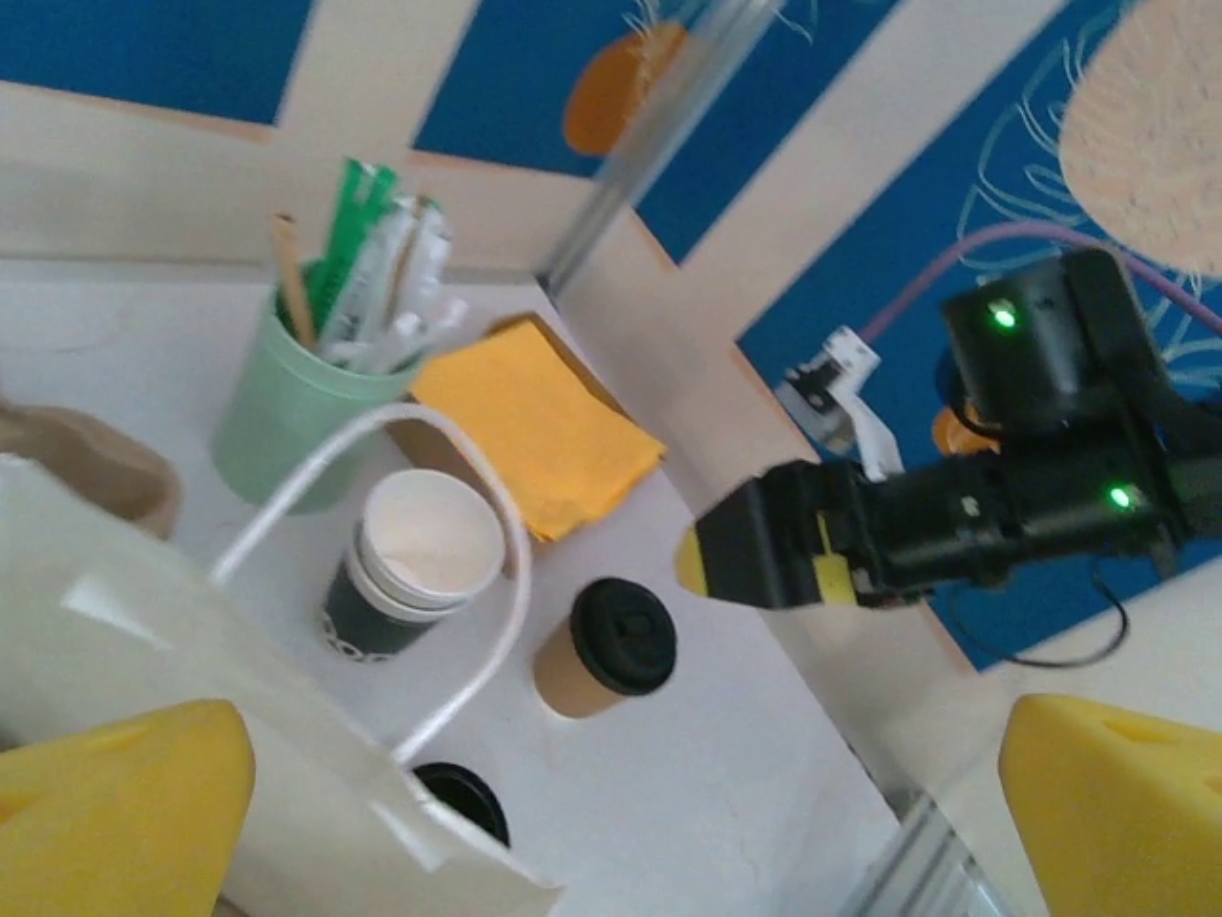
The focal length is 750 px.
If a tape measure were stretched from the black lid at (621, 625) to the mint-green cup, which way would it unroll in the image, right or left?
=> left
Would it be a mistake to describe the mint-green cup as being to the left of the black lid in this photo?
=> no
